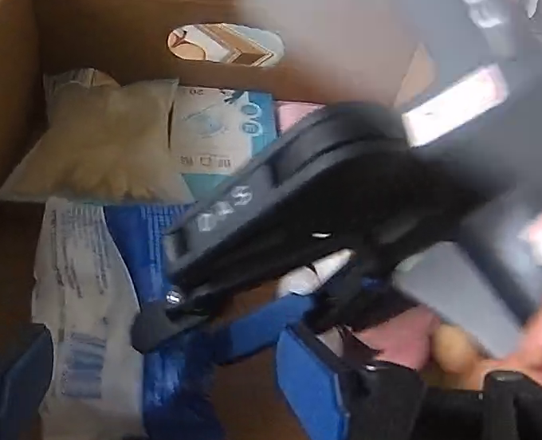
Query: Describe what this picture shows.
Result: A dark mechanical arm reaches over a brown cardboard box holding a pale translucent bag, a white and blue packet, a teal and white pack and some pinkish items, with blue-tipped gripper fingers at the bottom edge.
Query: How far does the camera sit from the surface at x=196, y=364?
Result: Approximately 247mm.
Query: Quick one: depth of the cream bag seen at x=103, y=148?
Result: That's 349mm.
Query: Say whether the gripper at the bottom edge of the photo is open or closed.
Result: It is open.
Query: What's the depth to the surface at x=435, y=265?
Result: 193mm, roughly.
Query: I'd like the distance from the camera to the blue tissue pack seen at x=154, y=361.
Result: Roughly 247mm from the viewpoint.
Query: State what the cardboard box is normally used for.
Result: It is normally used for storing or carrying things.
